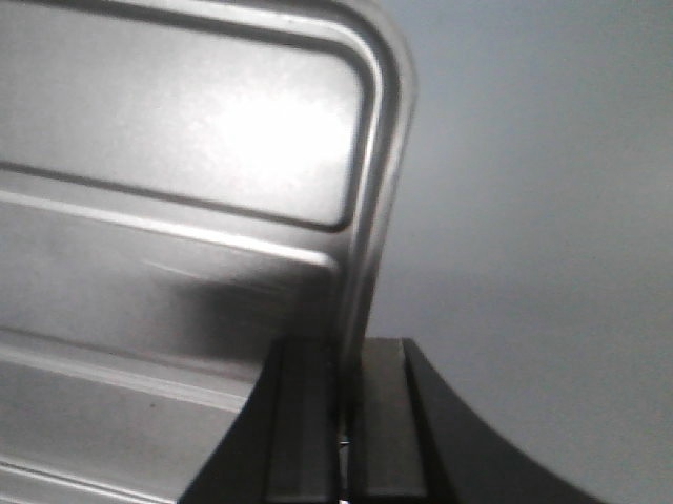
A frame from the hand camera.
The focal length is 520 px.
How far is the tray at (180, 158) from me, looking through this camera? I need it in centimetres. No need to be exact. Answer: 11 cm.
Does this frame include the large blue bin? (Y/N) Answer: N.
what depth is pixel (241, 197) at
I need it in centimetres. No need to be exact. Answer: 12 cm.
If you stretched a string from pixel (291, 395) straight to pixel (18, 205), how long would it be? I need it in centimetres. No need to be exact. Answer: 8 cm.
